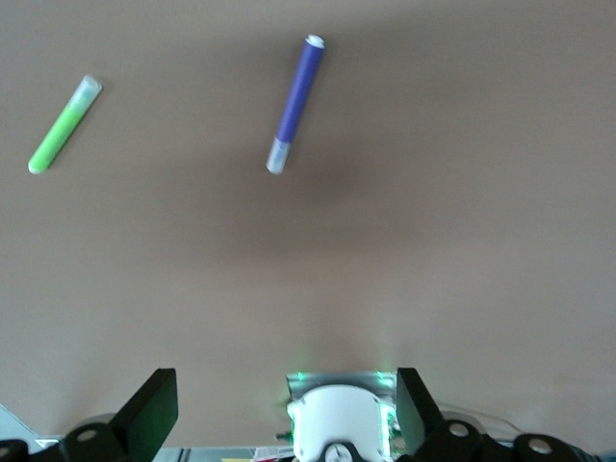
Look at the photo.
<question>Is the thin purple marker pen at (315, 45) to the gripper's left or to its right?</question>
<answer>Right, no doubt.</answer>
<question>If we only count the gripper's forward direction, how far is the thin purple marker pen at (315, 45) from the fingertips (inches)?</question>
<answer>Approx. 6.8 inches.</answer>
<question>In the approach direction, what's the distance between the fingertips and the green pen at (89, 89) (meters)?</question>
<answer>That'd be 0.201 meters.</answer>
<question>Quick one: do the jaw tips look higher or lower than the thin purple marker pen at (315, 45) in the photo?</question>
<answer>The jaw tips are lower in the photo.</answer>
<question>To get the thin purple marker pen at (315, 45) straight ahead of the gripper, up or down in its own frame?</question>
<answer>Move up.</answer>
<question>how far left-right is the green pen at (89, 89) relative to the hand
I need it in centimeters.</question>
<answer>Probably 19.9 centimeters left.</answer>
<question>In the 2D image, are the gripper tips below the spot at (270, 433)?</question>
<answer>No.</answer>
